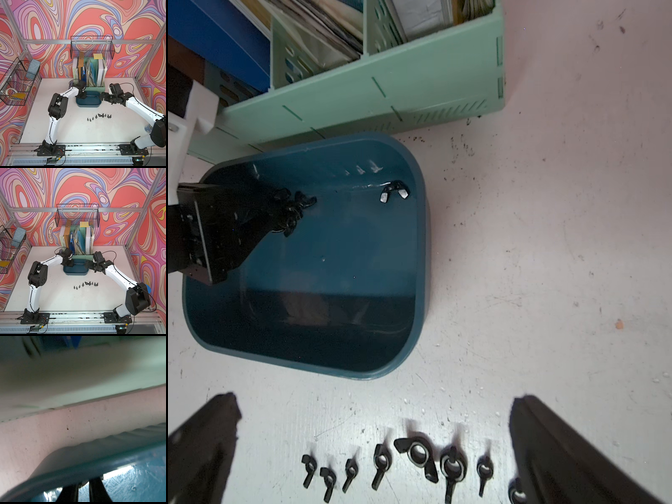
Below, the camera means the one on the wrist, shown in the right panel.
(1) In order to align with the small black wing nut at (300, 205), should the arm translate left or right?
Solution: left
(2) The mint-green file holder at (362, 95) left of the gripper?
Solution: yes
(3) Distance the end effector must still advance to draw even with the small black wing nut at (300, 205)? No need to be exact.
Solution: 23 cm
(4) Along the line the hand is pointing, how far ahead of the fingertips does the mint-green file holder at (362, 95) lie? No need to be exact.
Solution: 19 cm
